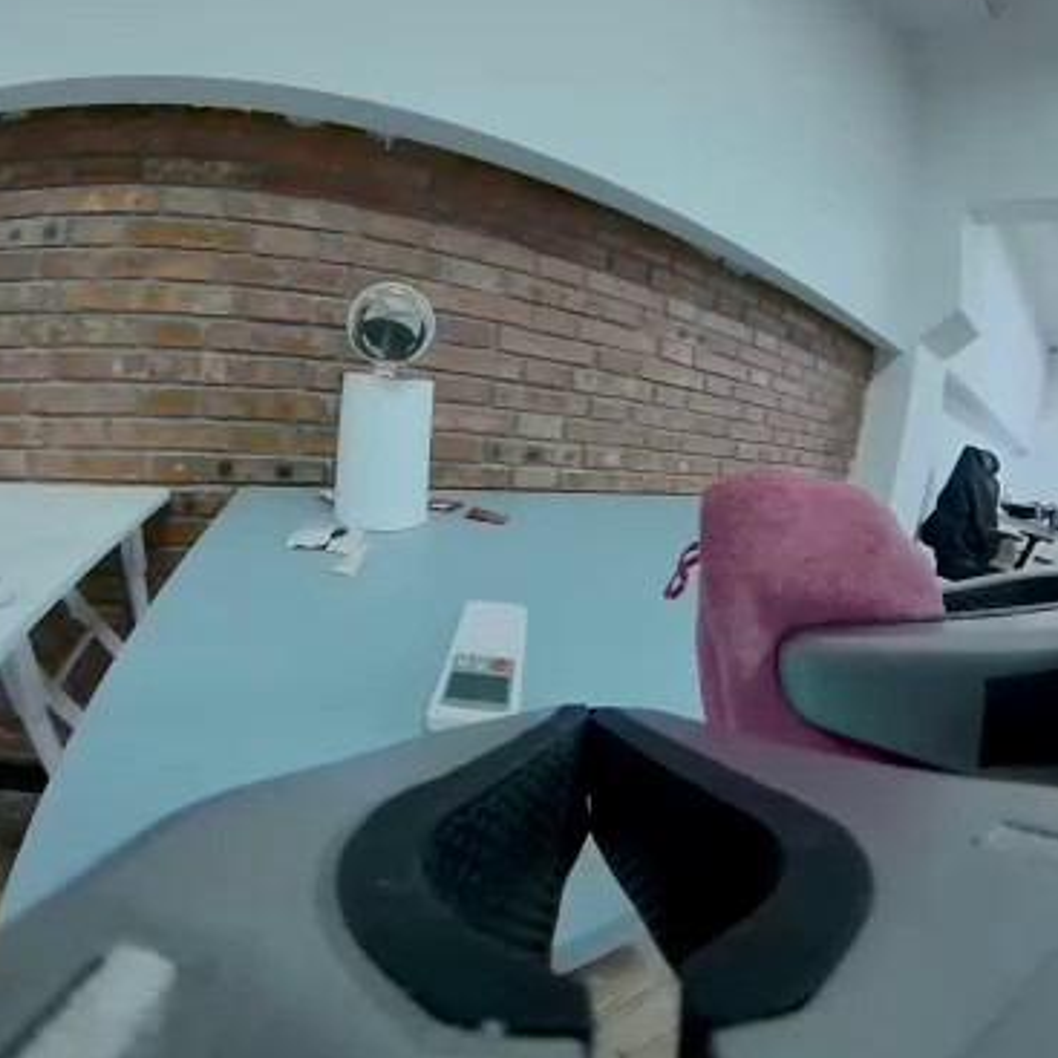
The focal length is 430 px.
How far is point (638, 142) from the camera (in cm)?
74.6
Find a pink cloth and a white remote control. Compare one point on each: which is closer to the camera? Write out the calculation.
Pink cloth: at (794, 552), depth ~ 11.7 cm
White remote control: at (479, 678), depth ~ 27.1 cm
Depths: 11.7 < 27.1
Closer to the camera: pink cloth
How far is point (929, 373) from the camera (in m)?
1.54
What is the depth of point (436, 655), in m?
0.33
